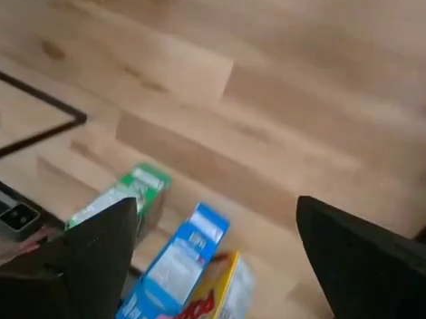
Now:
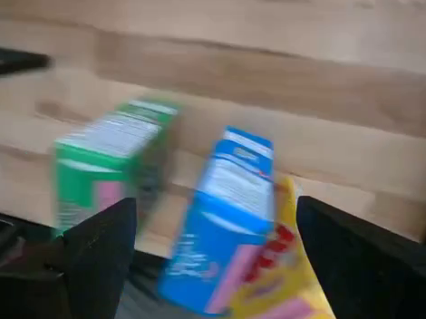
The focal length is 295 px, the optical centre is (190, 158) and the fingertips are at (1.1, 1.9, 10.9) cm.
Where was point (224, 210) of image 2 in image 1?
[157, 291]
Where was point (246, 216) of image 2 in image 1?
[169, 298]
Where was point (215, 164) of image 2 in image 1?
[167, 249]
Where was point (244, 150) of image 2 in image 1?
[198, 235]
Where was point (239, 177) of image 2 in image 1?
[179, 263]
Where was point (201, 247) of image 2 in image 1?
[139, 308]
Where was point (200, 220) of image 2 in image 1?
[141, 293]
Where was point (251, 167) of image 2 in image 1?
[195, 254]
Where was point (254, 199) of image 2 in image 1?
[182, 286]
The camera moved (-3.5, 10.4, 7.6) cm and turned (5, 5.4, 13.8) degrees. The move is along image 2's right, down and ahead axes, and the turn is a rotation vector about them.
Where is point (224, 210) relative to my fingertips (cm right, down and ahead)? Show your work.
Match in image 1: (157, 291)
Lens distortion: small
Without the rotation = (157, 291) rotated by (-5, -5.4, -13.8) degrees = (165, 332)
Disparity in y = 332 - 210 = 122 px
Pixels from centre = 332 - 158 = 174 px
Depth = (focal length × move down - pixels from centre × move ahead) / disparity = (295 × 10.4 - 174 × 7.6) / 122 = (3068 - 1322.4) / 122 = 1745.6 / 122 = 14.3 cm
Right of the camera = (x - centre x) × depth / focal length = (224 - 190) × 14.3 / 295 = 1.6 cm
Down from the camera = (y - centre y) × depth / focal length = (210 - 158) × 14.3 / 295 = 2.5 cm
Offset = (right, down, depth) - fingertips = (1.6, 2.5, 14.3) - (1.1, 1.9, 10.9) = (0.5, 0.6, 3.4) cm
Would closing now pinch that exact spot? no
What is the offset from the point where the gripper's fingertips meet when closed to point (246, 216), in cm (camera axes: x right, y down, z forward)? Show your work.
Match in image 1: (169, 298)
Lens distortion: small
Without the rotation = (169, 298) rotated by (-5, -5.4, -13.8) degrees = (179, 336)
Disparity in y = 336 - 216 = 120 px
Pixels from centre = 336 - 158 = 178 px
Depth = (focal length × move down - pixels from centre × move ahead) / disparity = (295 × 10.4 - 178 × 7.6) / 120 = (3068 - 1352.8) / 120 = 1715.2 / 120 = 14.3 cm
Right of the camera = (x - centre x) × depth / focal length = (246 - 190) × 14.3 / 295 = 2.7 cm
Down from the camera = (y - centre y) × depth / focal length = (216 - 158) × 14.3 / 295 = 2.8 cm
Offset = (right, down, depth) - fingertips = (2.7, 2.8, 14.3) - (1.1, 1.9, 10.9) = (1.6, 0.9, 3.4) cm
Would closing now pinch that exact spot? no
